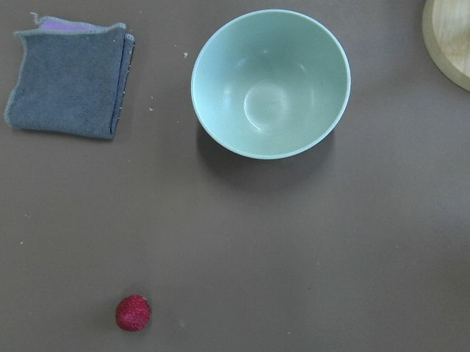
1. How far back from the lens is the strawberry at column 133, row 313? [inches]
about 12 in
